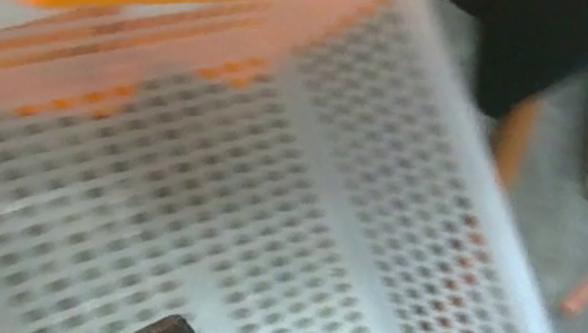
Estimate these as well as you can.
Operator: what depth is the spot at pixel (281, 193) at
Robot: 42.2 centimetres
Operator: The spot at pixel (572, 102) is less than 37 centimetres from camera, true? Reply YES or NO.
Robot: NO
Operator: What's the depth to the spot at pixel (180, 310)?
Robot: 38.1 centimetres
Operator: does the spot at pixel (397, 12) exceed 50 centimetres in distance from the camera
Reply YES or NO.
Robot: NO
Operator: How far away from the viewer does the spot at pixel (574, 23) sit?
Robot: 46.5 centimetres
